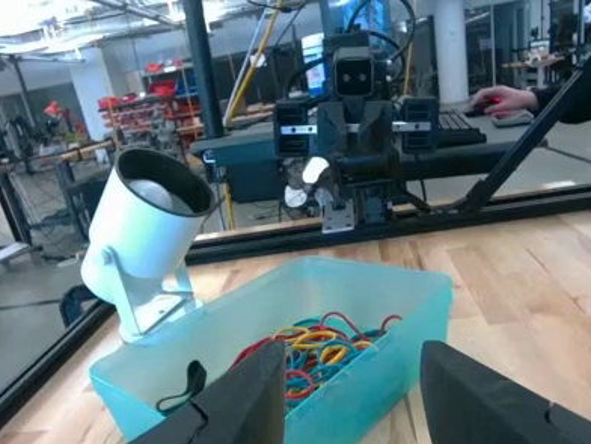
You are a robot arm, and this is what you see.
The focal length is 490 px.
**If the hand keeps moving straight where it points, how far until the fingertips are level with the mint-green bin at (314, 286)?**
roughly 372 millimeters

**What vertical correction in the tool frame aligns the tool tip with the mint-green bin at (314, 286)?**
down 125 millimeters

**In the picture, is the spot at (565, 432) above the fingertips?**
no

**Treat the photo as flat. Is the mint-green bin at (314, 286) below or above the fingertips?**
above

